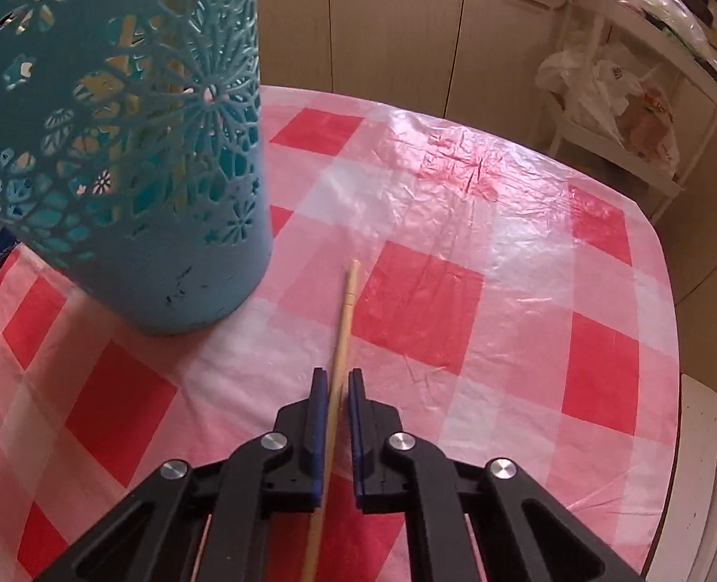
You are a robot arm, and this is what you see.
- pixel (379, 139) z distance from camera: 21.5 centimeters
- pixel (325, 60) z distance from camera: 87.5 centimeters
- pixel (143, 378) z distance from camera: 12.5 centimeters
